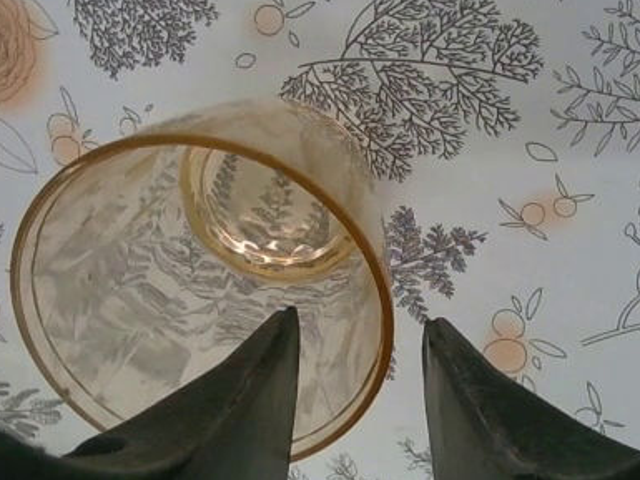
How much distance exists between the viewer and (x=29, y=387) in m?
0.243

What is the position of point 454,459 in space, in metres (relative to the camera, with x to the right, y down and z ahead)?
(0.019, 0.031, 0.091)

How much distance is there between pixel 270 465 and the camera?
4.07 inches

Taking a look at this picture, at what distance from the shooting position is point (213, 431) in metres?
0.082

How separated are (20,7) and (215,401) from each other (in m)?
0.177

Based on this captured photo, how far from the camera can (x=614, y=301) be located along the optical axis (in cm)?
18.0

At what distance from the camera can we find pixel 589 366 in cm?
18.6

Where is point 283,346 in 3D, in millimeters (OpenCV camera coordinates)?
(-7, 20, 124)

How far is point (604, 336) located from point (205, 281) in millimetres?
124

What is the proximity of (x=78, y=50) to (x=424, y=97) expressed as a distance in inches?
4.41

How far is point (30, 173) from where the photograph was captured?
22.7 cm

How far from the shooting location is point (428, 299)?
19.6 cm

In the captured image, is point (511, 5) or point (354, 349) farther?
point (354, 349)

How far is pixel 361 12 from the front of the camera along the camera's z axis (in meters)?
0.187

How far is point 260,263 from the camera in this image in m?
0.208

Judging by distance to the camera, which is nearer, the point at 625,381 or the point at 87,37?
the point at 625,381

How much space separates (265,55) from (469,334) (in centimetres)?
10.4

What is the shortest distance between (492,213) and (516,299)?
0.087 feet

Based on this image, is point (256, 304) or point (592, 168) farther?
point (256, 304)

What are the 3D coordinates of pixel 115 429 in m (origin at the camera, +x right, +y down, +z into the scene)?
(-0.026, 0.024, 0.084)

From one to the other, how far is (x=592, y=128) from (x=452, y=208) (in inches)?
1.74
